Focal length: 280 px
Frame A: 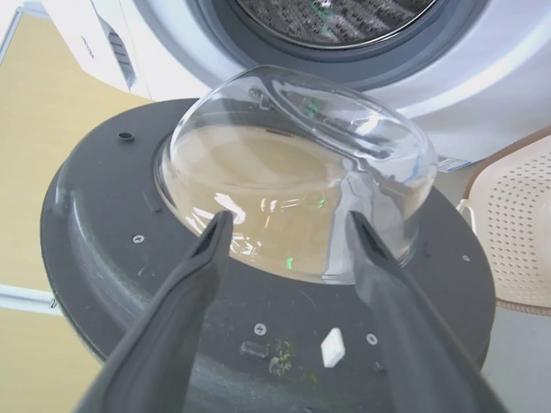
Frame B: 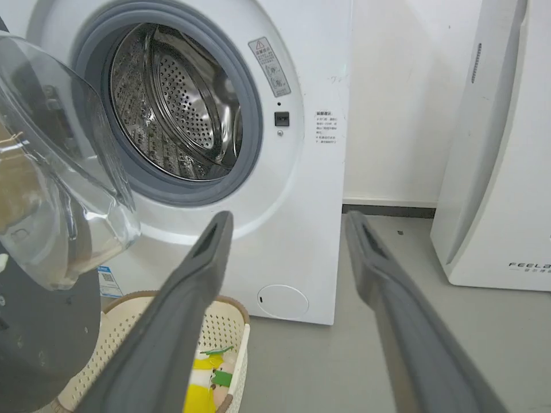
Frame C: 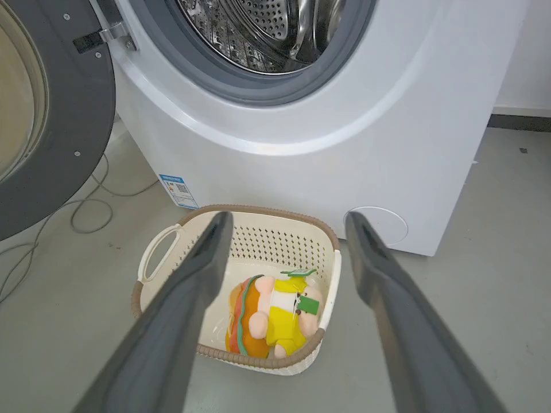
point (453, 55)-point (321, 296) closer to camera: point (453, 55)
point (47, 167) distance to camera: 41 centimeters
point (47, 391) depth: 50 centimeters
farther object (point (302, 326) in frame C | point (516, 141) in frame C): point (516, 141) in frame C
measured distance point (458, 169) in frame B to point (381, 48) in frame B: 40 centimeters
